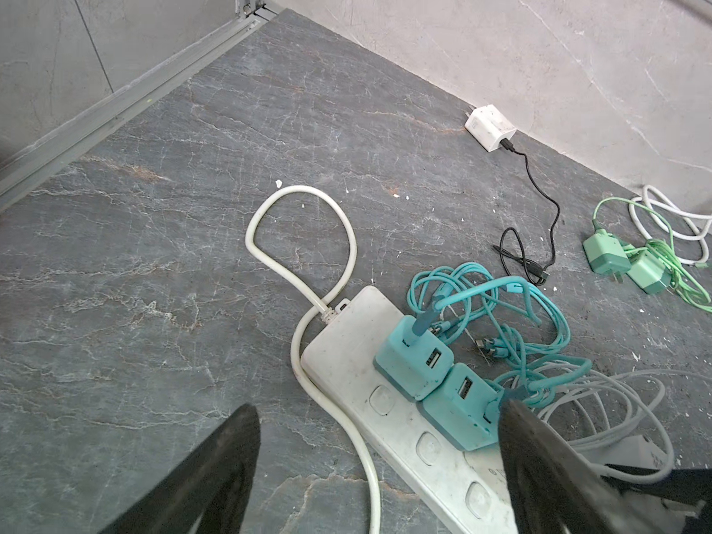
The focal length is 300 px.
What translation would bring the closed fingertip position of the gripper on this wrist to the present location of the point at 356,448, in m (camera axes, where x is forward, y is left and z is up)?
(0.120, 0.006, -0.072)

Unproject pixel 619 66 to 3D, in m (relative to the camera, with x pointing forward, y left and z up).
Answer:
(0.406, -0.401, 0.283)

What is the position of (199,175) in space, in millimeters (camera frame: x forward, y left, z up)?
(292, 146, 82)

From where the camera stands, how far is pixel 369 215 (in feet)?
1.048

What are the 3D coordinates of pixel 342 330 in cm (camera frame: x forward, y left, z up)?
(22.6, 0.9, -4.4)

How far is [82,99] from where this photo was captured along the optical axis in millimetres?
347

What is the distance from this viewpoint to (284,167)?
0.322 m

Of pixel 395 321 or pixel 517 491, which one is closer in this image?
pixel 517 491

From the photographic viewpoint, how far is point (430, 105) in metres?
0.454

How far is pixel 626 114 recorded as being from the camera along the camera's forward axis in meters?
0.445

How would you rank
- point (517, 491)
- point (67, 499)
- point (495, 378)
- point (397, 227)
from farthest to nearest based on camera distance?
point (397, 227), point (495, 378), point (67, 499), point (517, 491)

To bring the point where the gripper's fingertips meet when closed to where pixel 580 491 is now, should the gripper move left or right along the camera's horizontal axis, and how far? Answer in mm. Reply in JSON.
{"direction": "right", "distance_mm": 38}

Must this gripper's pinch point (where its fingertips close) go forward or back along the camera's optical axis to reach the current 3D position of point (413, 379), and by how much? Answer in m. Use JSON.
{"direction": "forward", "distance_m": 0.090}

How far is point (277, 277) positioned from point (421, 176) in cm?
21.8

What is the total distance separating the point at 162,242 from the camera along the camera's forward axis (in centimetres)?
25.4

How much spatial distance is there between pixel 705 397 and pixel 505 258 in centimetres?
27.4

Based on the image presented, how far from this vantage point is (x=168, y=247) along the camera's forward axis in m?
0.254

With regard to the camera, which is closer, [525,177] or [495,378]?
[495,378]

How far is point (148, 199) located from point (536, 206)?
1.491 feet

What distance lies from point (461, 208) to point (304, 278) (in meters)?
0.214

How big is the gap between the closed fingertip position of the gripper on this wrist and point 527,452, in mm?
42

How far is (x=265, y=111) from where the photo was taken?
0.355 metres

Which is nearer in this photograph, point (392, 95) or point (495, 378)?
point (495, 378)

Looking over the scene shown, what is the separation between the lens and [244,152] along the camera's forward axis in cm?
31.8

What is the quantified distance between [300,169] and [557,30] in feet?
1.415

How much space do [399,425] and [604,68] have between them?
562 mm

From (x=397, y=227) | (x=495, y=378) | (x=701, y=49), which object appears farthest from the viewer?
(x=701, y=49)
